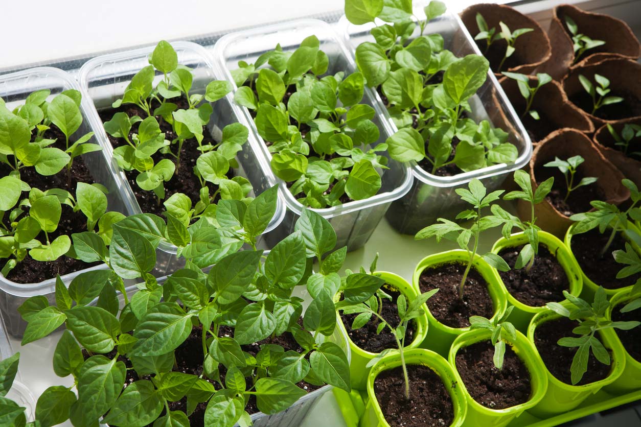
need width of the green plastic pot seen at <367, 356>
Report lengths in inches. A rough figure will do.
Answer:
about 2 inches
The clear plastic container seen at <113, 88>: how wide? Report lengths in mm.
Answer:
about 88 millimeters
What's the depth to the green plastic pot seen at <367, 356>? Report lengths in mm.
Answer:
about 606 millimeters
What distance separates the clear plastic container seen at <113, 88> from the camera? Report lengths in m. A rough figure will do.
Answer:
about 0.67 meters
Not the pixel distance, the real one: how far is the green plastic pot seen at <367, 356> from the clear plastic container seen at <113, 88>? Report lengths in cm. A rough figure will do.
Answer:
about 25 centimeters
